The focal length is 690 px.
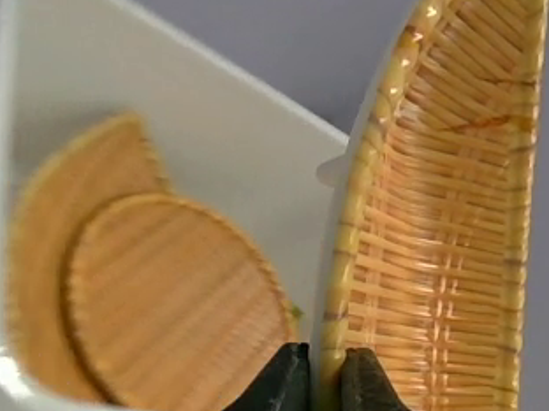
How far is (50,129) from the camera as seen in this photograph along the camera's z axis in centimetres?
49.2

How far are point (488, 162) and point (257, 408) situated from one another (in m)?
0.12

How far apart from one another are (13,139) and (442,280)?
37.2cm

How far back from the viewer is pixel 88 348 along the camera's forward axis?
40.7cm

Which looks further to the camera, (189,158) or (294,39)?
(294,39)

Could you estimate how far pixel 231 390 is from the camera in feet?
1.52

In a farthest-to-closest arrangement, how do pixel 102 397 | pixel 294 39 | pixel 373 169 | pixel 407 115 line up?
1. pixel 294 39
2. pixel 102 397
3. pixel 407 115
4. pixel 373 169

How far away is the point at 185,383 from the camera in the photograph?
44.5 centimetres

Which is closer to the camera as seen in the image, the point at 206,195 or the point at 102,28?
the point at 102,28

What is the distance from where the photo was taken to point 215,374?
464mm

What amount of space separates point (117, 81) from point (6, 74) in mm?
139

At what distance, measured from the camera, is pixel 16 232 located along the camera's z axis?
391 mm

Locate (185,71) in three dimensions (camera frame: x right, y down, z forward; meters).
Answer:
(-0.058, -0.089, 0.484)

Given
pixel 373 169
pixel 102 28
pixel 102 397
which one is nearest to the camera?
pixel 373 169

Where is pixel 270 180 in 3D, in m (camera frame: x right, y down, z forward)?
(-0.003, -0.020, 0.587)

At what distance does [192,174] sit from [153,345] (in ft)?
0.54

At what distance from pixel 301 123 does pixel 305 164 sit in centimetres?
4.5

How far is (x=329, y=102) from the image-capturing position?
2.974 feet

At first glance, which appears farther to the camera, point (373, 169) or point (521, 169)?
point (521, 169)

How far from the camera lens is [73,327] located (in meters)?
0.41

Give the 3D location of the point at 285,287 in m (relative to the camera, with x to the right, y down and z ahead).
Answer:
(0.011, 0.074, 0.620)

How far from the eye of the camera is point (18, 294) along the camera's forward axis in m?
0.38

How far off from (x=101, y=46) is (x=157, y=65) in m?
0.04
